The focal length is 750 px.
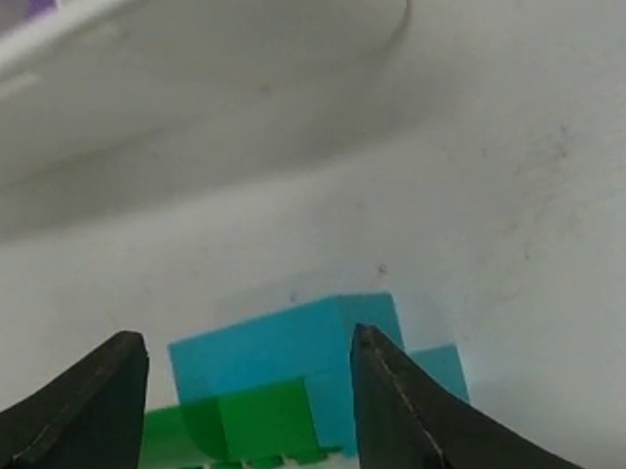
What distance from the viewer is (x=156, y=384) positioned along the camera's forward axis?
0.276m

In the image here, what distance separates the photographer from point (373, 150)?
22.9 cm

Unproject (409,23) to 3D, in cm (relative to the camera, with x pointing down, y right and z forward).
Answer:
(-6.3, 2.8, 22.5)

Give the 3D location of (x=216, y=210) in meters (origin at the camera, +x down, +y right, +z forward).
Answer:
(-0.008, -0.034, 0.264)

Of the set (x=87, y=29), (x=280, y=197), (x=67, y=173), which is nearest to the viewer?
(x=87, y=29)

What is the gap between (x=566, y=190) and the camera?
7.75 inches

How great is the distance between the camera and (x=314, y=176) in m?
0.241

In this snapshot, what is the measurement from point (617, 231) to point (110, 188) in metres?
0.190

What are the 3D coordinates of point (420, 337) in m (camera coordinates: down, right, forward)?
(0.030, 0.031, 0.218)

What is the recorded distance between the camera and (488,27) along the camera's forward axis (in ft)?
0.692

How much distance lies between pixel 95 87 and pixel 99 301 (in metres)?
0.108

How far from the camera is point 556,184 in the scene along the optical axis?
0.198 metres

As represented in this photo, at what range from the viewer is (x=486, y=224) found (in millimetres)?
208

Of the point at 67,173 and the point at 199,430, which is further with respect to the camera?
the point at 67,173

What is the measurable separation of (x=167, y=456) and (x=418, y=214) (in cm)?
10.1

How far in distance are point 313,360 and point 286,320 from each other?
14 mm

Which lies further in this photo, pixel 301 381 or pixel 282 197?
pixel 282 197

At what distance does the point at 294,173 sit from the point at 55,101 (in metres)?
0.078

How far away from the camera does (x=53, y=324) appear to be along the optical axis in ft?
1.023

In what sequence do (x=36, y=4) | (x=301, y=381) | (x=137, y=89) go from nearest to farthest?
(x=301, y=381)
(x=137, y=89)
(x=36, y=4)

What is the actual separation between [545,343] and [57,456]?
0.470ft

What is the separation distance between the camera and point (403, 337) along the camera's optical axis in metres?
0.221

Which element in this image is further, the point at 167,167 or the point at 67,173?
the point at 67,173
